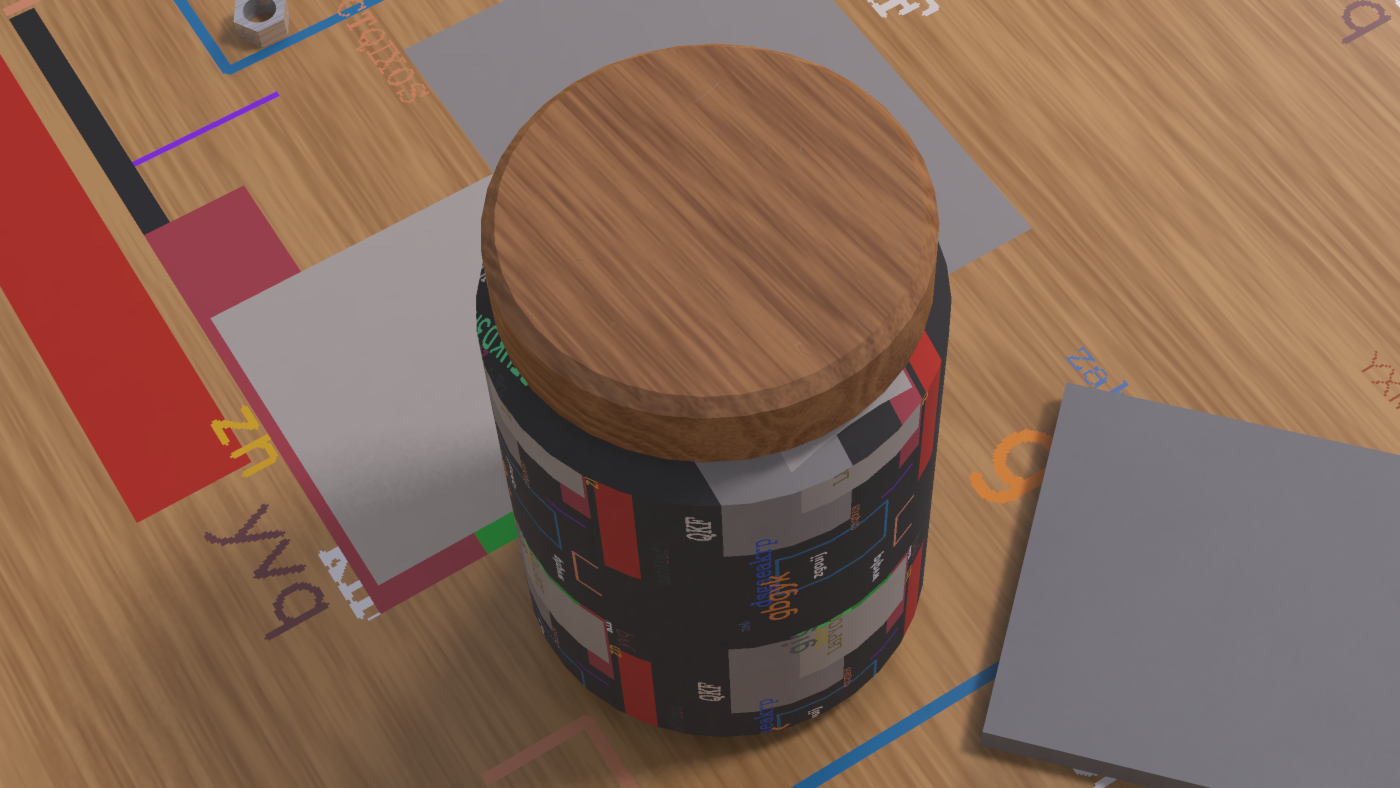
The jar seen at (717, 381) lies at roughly 0.303 meters from the camera.
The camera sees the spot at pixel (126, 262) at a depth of 0.440 meters.
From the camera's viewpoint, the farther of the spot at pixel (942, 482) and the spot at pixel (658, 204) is the spot at pixel (942, 482).
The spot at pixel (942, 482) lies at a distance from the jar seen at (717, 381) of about 0.116 meters.
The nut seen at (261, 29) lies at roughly 0.461 meters from the camera.
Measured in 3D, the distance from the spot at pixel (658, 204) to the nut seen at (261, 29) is 0.169 meters.
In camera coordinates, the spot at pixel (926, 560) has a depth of 0.403 meters.
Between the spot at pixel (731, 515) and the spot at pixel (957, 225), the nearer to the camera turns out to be the spot at pixel (731, 515).
